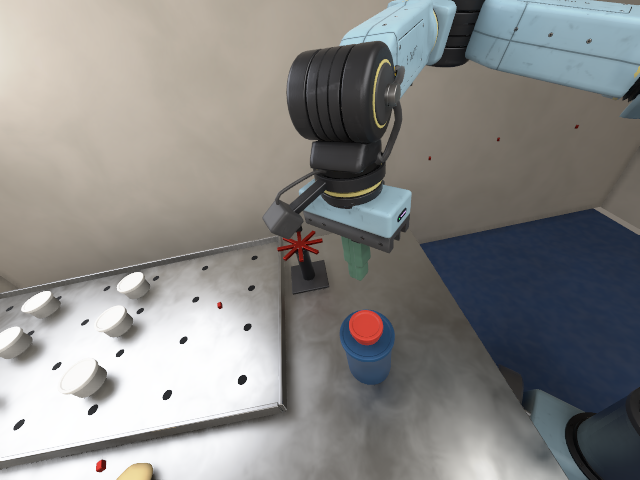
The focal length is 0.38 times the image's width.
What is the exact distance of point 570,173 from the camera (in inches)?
64.00

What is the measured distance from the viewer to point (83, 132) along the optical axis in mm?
1154

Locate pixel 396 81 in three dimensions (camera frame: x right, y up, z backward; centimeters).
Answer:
(5.8, 12.1, -19.8)

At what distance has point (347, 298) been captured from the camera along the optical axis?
2.145 feet

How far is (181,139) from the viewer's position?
122.2 centimetres

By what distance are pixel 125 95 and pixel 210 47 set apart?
0.417 meters

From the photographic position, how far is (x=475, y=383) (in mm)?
471

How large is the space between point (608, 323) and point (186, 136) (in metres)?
2.209

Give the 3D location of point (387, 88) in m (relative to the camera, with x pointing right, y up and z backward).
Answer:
(0.049, 0.110, -0.188)

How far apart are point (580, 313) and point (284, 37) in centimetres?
189.4

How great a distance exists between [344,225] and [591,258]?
2.034 m

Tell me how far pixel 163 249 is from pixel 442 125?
174.9 centimetres

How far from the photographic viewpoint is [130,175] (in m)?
1.300

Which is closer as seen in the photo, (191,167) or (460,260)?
(191,167)

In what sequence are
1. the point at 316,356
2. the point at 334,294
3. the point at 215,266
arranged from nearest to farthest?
1. the point at 316,356
2. the point at 334,294
3. the point at 215,266

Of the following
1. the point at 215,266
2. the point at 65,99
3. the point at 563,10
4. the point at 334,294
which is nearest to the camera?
the point at 563,10

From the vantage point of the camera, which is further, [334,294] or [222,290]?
[222,290]

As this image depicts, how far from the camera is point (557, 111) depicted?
135.9cm

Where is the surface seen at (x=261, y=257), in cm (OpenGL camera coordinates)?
(-18.0, -5.4, -80.1)

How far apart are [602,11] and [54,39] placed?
1.520m

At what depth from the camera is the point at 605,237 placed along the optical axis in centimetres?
163.9

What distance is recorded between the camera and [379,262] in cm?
72.6

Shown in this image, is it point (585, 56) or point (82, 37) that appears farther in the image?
point (82, 37)
